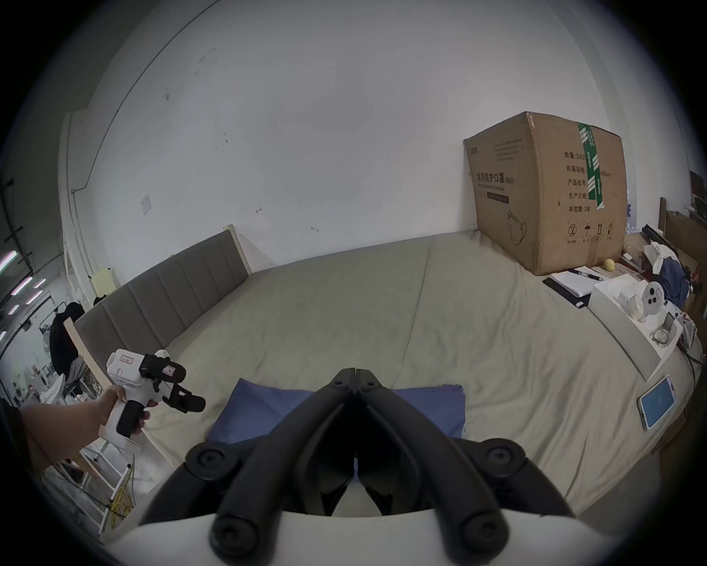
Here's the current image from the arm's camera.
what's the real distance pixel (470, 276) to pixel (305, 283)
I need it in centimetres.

65.2 cm

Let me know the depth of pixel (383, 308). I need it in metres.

0.573 m

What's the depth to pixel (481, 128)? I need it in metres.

0.763 m

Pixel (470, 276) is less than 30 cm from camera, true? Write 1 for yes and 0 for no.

0

